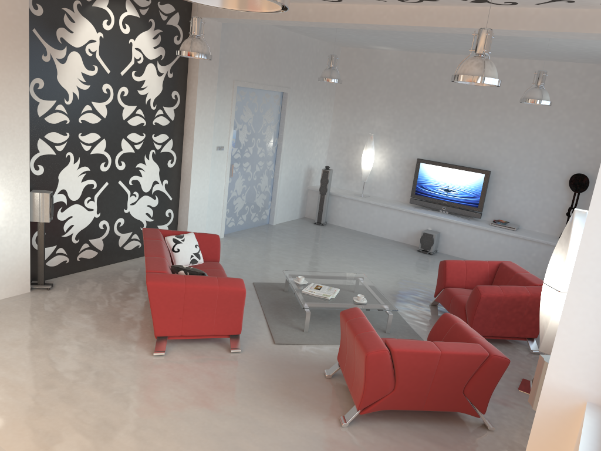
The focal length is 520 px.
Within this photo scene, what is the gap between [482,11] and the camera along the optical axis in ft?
16.7

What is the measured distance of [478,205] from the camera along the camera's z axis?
9.35 m

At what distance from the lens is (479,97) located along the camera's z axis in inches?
367

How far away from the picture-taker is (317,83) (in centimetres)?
1016

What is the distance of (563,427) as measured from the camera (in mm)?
2579

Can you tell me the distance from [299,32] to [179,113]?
3012 mm

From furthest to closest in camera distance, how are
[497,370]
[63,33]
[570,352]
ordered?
1. [63,33]
2. [497,370]
3. [570,352]

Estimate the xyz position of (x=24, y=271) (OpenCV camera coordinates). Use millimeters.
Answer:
(-2993, 499, 5642)

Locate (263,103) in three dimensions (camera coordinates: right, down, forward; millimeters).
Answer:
(-634, -2116, 8999)

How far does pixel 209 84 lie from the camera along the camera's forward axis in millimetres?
7364

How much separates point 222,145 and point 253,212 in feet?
5.61

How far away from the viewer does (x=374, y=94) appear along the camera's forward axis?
10.4 metres

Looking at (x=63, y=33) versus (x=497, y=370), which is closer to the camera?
(x=497, y=370)

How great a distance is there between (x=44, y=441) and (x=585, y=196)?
8.48 meters

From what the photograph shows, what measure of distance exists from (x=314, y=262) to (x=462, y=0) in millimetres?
4311

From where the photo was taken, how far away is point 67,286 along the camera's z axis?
19.7ft

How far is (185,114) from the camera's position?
24.2 ft

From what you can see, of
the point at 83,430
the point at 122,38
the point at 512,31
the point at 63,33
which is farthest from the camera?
the point at 122,38

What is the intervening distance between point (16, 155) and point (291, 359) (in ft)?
11.3

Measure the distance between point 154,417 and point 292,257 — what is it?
14.6ft

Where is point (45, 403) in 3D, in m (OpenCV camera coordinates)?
(-1.91, 1.33, 3.91)

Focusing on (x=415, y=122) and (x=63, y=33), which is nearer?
(x=63, y=33)

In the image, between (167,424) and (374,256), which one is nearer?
(167,424)
